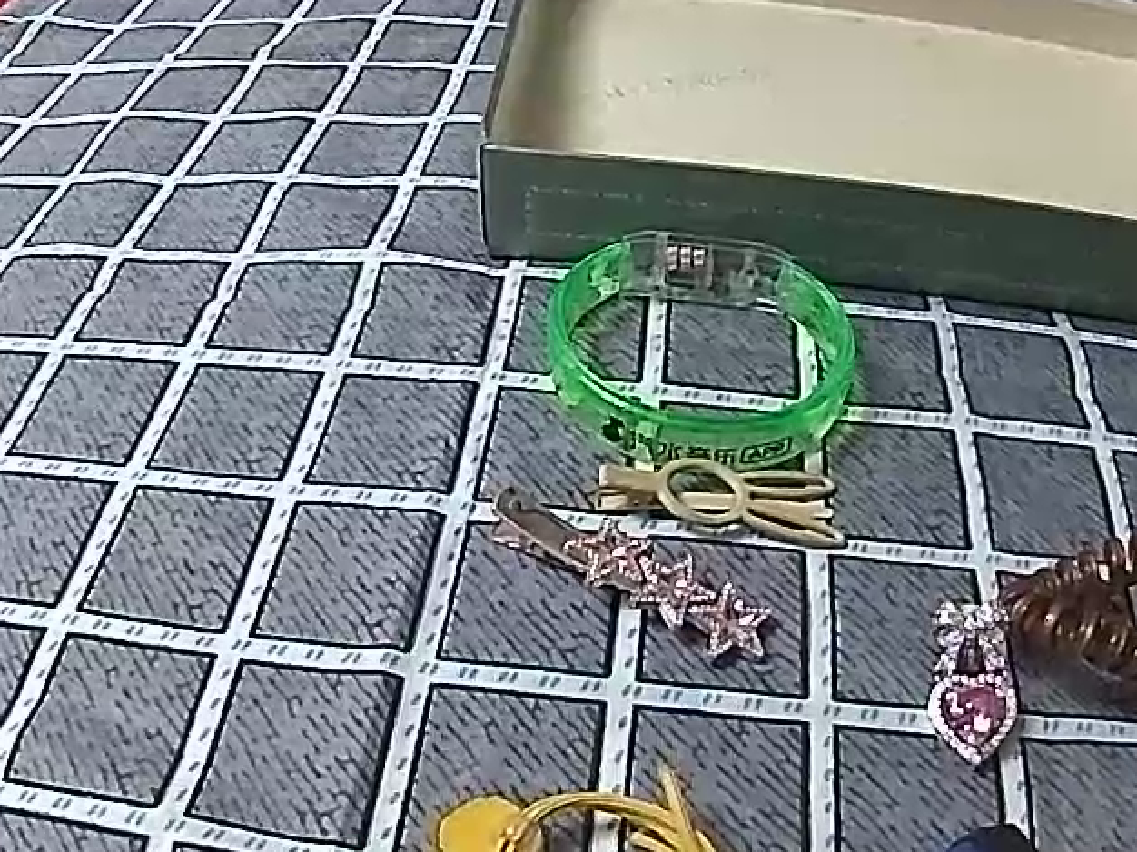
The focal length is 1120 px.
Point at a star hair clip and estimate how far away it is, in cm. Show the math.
Location: (614, 564)
Opposite edges: (497, 498), (764, 645)
Apparent size = sqrt((764 - 497)^2 + (645 - 498)^2) = 305 px
True size ≈ 6.6 cm
Distance = focal length * true size / apparent size = 1120 * 6.6 / 305 = 24.2 cm
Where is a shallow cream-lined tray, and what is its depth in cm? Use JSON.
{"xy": [907, 120], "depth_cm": 35.6}
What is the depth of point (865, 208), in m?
0.275
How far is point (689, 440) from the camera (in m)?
0.249
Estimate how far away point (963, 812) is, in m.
0.192
